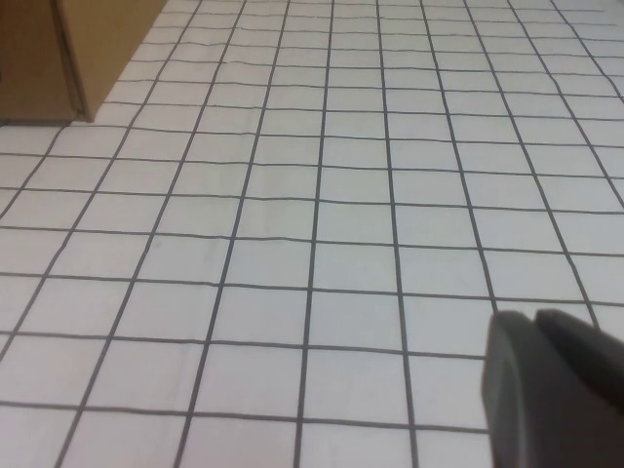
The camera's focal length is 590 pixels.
[request] How much is the distance from point <404, 141> to point <524, 154>, in centimetres?
[reply] That's roughly 8.2 centimetres.
[request] Tell me the distance from the viewpoint to point <404, 141>. [centimetres]
[reply] It's roughly 42.4 centimetres from the lens.
[request] Point <438, 448>: less than 20 centimetres from camera? Answer yes or no.
[reply] no
[request] Measure the straight-line distance from point <159, 83> to point <22, 96>. [centimetres]
[reply] They're about 11.0 centimetres apart.
